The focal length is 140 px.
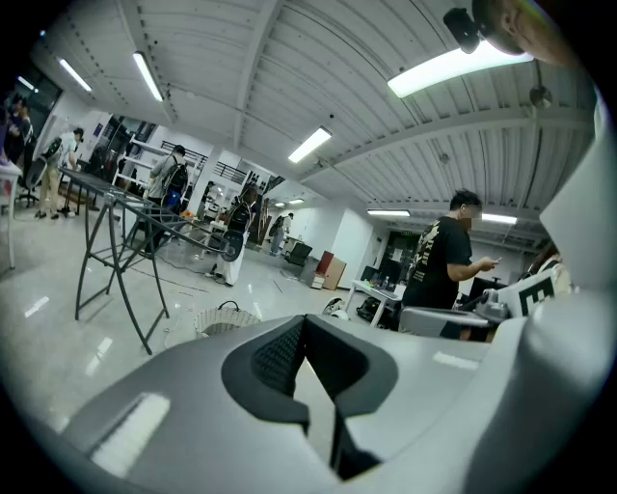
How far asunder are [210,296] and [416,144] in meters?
3.412

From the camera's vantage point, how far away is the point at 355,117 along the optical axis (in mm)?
1561

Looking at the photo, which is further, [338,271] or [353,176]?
[338,271]

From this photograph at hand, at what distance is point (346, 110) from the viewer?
4.923 ft

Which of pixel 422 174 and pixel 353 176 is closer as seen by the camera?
pixel 422 174

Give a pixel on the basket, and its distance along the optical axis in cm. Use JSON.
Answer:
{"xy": [224, 319], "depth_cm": 87.5}

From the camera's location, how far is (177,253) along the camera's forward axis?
222.2 cm

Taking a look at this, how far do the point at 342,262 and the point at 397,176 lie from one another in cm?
257.8

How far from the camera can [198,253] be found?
107.48 inches

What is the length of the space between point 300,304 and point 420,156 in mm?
3096

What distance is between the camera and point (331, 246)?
13.202 feet

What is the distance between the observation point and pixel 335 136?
2109 millimetres

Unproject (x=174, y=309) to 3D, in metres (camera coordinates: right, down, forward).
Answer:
(-1.219, 0.633, 1.042)

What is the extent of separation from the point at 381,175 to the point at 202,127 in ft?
14.765

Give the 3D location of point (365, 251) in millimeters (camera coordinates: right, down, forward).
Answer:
(2105, 293, 4682)

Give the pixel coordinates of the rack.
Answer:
(117, 217)

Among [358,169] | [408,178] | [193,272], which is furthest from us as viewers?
[358,169]

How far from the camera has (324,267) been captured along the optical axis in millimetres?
3890

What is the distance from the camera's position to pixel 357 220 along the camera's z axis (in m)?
4.260
